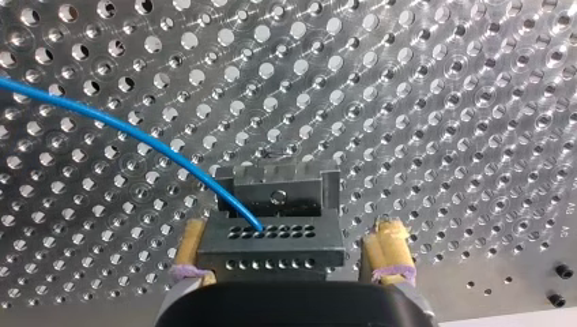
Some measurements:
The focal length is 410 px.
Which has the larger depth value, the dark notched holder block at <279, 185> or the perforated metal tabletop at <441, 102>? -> The more distant is the perforated metal tabletop.
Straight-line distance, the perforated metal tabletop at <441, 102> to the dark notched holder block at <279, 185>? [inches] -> Just about 6.6 in.
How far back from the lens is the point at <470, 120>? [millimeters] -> The point at <470, 120> sits about 260 mm away.
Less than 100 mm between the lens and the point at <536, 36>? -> Nope.
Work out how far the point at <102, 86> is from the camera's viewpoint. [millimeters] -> It's 235 mm away.
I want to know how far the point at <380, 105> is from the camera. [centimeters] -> That's 25.1 cm.
